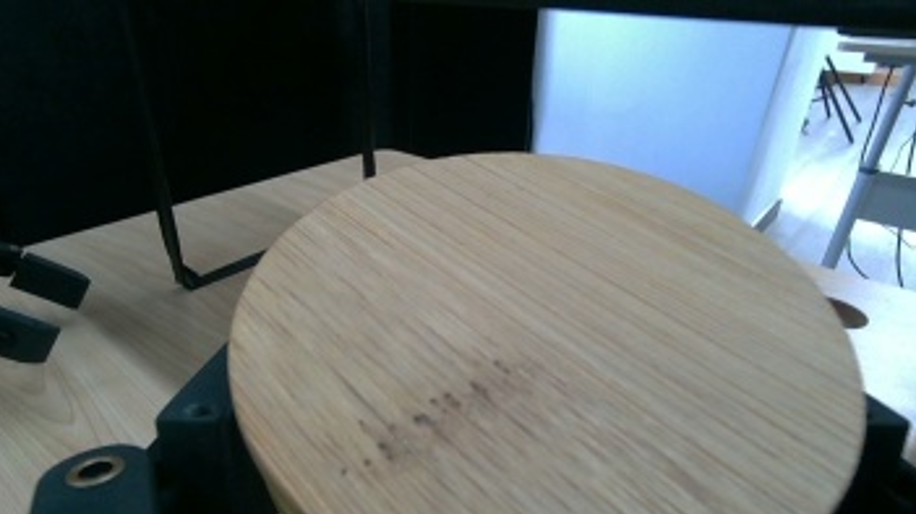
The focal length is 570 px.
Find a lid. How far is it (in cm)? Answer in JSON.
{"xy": [549, 379], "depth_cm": 6.9}
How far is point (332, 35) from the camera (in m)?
1.505
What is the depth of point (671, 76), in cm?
164.4
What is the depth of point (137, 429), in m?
0.296
